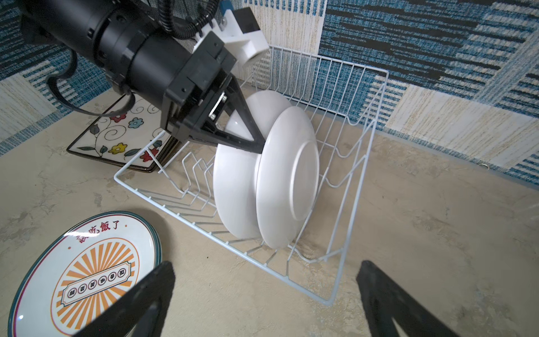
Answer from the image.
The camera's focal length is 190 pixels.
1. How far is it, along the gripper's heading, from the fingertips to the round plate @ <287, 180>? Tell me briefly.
Approximately 14.3 cm.
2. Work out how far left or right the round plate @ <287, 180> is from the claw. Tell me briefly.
Close to 2.4 cm right.
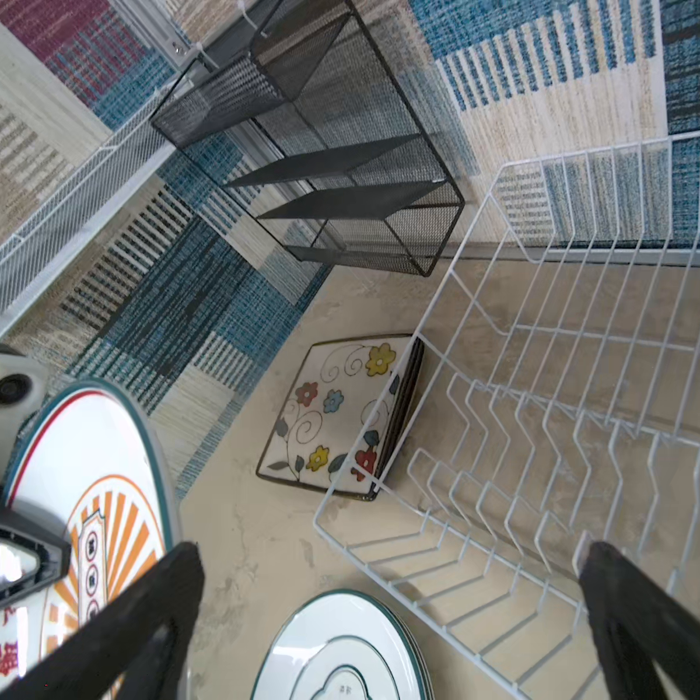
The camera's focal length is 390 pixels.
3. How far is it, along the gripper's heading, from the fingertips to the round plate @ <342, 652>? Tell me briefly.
Approximately 16.4 cm.
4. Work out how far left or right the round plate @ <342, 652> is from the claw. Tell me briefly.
Close to 5.3 cm left.
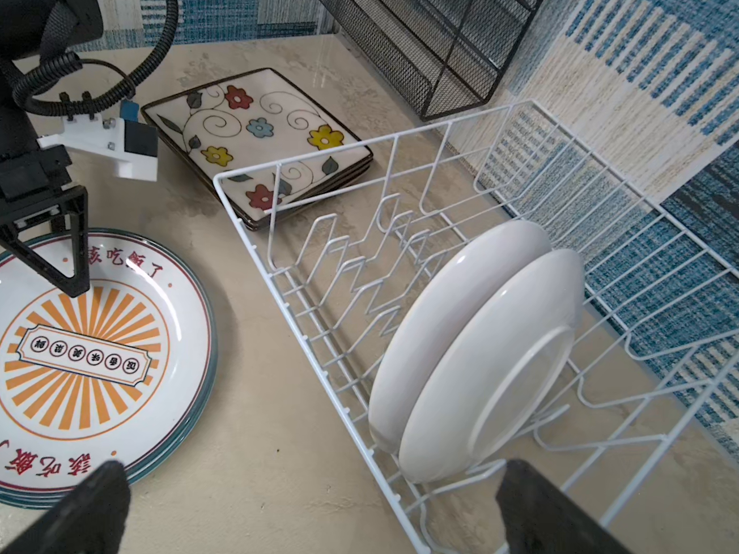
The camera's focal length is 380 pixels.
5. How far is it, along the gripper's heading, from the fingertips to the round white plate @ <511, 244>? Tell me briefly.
Approximately 16.6 cm.
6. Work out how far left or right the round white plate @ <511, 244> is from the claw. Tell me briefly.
Close to 12.5 cm right.
